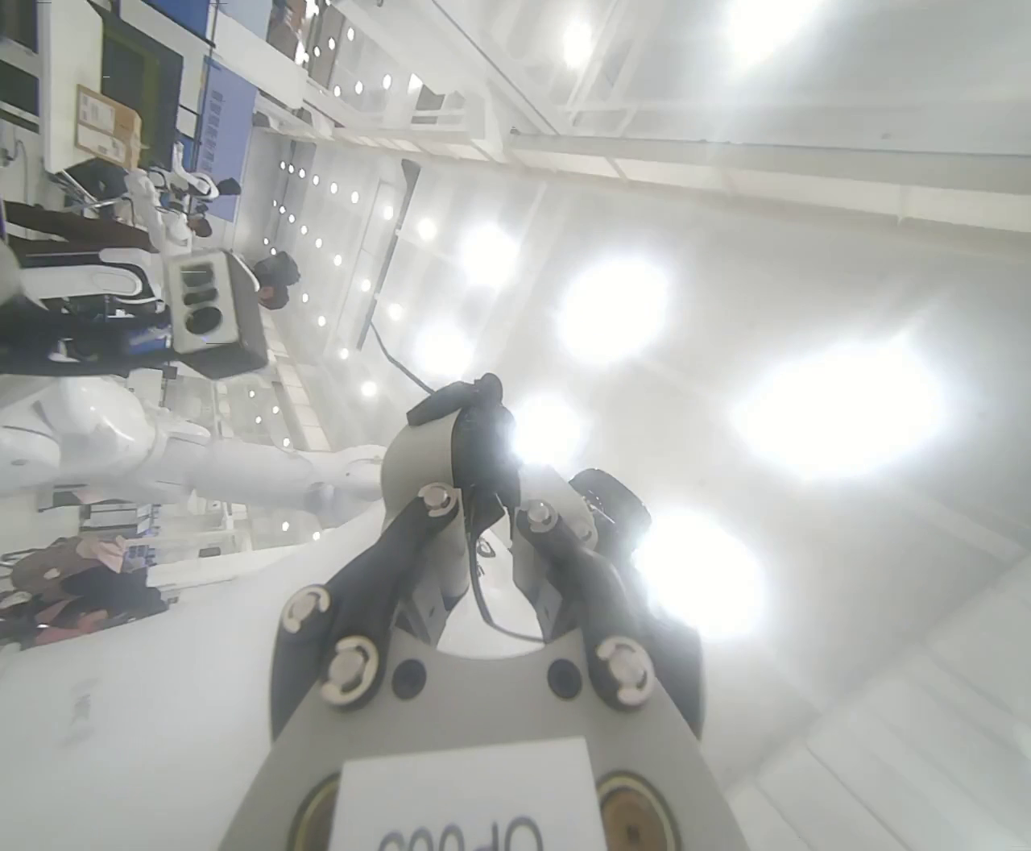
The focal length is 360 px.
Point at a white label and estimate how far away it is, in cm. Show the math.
Position in the image: (527, 796)
Edge pixels: (338, 794), (595, 794)
Span in pixels = 595 - 338 = 257 px
Physical span ~ 3.4 cm
Distance from the camera = focal length * physical span / span in pixels = 360 * 3.4 / 257 = 4.8 cm
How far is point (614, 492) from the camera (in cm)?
57.8
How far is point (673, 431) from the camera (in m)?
3.962
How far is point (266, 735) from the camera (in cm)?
23.9
